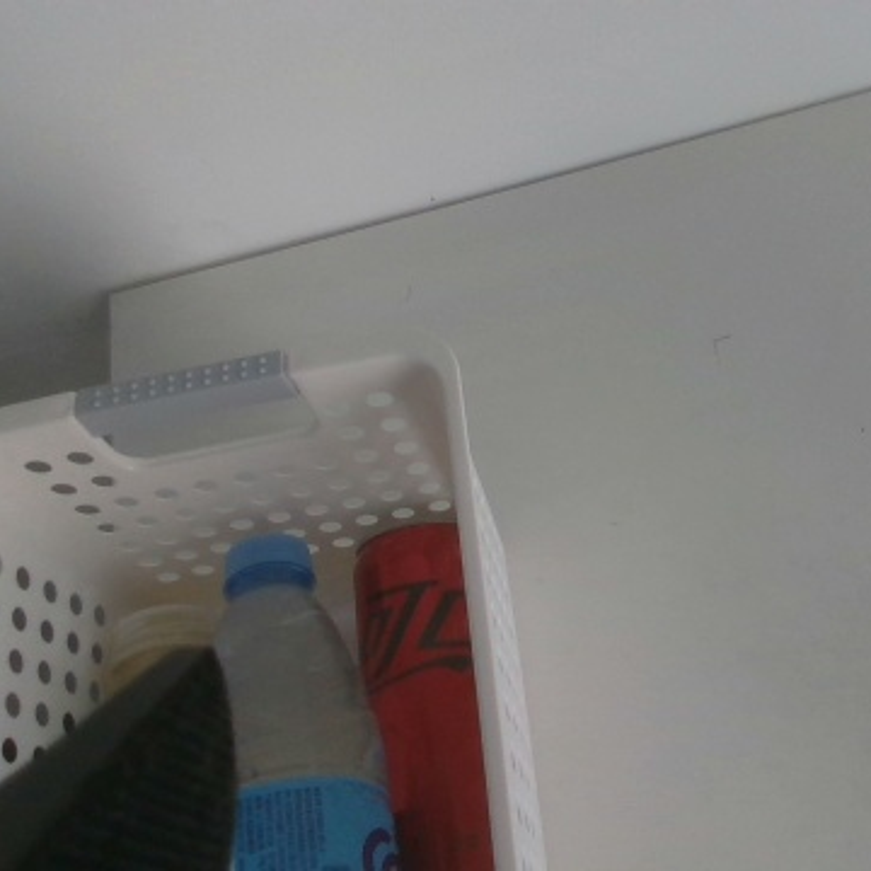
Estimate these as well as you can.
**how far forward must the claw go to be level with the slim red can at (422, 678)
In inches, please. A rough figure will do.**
9 inches.

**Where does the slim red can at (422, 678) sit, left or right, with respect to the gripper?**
Left.

